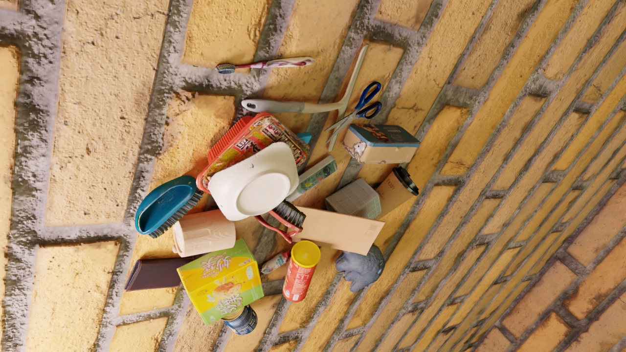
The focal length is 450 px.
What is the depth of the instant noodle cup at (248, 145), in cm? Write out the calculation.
Edge pixels: (196, 179), (309, 148)
Physical span across the view ≈ 22.0 cm
Span in pixels = √((309 - 196)² + (179 - 148)²) = 117 px
Distance = focal length · physical span / span in pixels = 450 · 22.0 / 117 = 84.6 cm
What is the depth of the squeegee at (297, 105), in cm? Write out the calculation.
Edge pixels: (241, 103), (368, 46)
Physical span across the view ≈ 26.5 cm
Span in pixels = √((368 - 241)² + (103 - 46)²) = 139 px
Distance = focal length · physical span / span in pixels = 450 · 26.5 / 139 = 85.8 cm
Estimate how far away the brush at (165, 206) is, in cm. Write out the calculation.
Edge pixels: (136, 230), (195, 179)
Physical span across the view ≈ 14.2 cm
Span in pixels = √((195 - 136)² + (230 - 179)²) = 78 px
Distance = focal length · physical span / span in pixels = 450 · 14.2 / 78 = 81.9 cm
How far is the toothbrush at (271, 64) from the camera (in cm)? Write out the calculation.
Edge pixels: (215, 69), (314, 61)
Physical span across the view ≈ 17.2 cm
Span in pixels = √((314 - 215)² + (69 - 61)²) = 99 px
Distance = focal length · physical span / span in pixels = 450 · 17.2 / 99 = 78.2 cm
